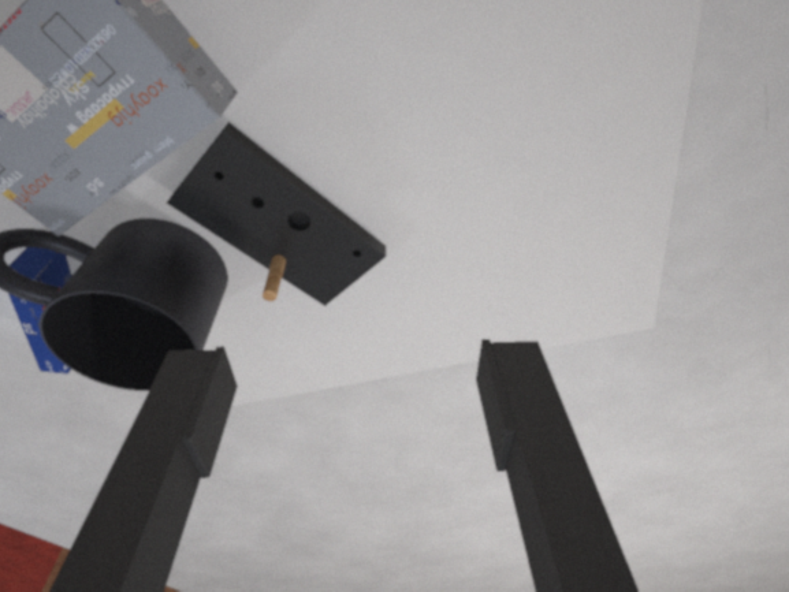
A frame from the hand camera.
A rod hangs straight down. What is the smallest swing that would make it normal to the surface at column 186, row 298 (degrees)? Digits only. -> 90
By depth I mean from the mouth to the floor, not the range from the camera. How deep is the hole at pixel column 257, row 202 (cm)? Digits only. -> 0.8
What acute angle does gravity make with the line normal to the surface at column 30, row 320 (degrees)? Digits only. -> 0
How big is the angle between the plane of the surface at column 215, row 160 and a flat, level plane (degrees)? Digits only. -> 0
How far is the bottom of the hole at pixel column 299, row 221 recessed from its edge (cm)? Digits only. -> 0.6
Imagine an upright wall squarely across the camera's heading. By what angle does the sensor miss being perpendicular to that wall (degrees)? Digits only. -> 43
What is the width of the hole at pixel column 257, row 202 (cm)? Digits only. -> 0.7
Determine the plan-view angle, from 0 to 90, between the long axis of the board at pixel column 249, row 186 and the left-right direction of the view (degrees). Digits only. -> 46
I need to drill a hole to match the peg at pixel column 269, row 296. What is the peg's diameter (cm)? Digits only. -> 0.8
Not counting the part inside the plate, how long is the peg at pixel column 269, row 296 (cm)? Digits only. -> 2.9
